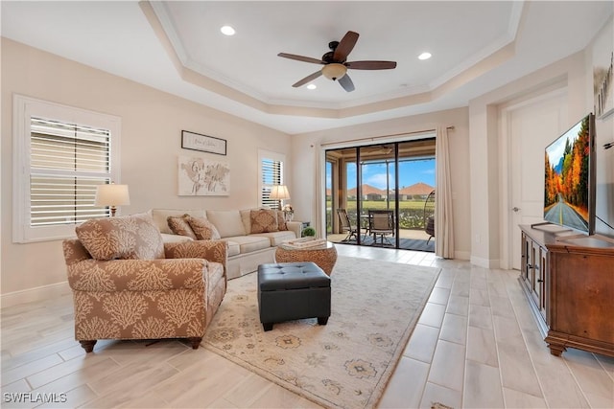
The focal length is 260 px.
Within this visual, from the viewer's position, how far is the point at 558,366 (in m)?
1.68

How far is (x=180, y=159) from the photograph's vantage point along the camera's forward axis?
13.6ft

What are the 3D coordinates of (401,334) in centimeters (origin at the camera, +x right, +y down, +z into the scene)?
(74, 102, 207)

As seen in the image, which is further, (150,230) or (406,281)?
(406,281)

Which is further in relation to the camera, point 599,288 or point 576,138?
point 576,138

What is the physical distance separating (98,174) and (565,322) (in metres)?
4.70

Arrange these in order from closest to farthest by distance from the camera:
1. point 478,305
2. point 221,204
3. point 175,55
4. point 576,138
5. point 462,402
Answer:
point 462,402
point 576,138
point 478,305
point 175,55
point 221,204

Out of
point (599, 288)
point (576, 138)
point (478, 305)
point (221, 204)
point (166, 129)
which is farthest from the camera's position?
point (221, 204)

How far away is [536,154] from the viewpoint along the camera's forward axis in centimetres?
368

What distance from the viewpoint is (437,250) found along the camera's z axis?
15.8ft

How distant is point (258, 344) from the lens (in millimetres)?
1945

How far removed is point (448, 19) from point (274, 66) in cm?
216

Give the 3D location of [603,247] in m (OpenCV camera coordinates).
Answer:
(1.88, 0.27, 1.67)

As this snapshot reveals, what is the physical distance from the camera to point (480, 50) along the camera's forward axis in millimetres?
3328

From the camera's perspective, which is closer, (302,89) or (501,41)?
(501,41)

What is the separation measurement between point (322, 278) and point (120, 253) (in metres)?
1.51

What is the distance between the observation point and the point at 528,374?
5.26ft

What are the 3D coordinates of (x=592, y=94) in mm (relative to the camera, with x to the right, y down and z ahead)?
(2915, -1127, 2697)

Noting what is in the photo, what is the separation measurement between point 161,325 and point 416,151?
5.56 meters

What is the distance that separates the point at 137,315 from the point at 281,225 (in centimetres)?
306

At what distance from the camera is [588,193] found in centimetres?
185

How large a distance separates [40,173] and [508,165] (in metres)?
6.02

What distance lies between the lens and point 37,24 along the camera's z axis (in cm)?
247
